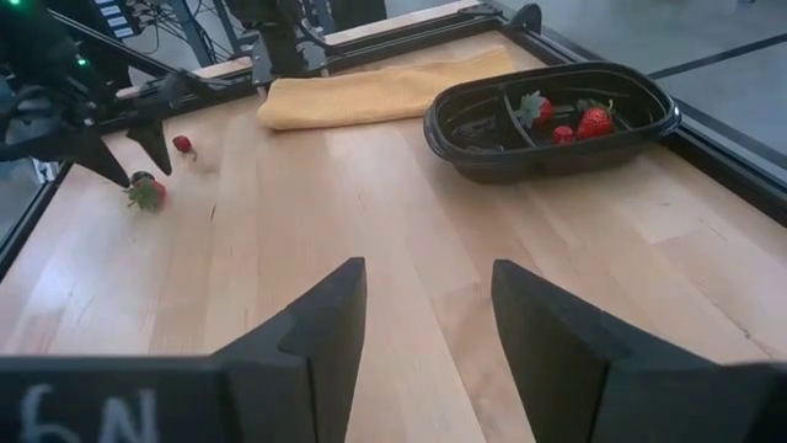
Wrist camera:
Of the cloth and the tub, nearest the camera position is the tub.
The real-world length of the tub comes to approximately 0.236 m.
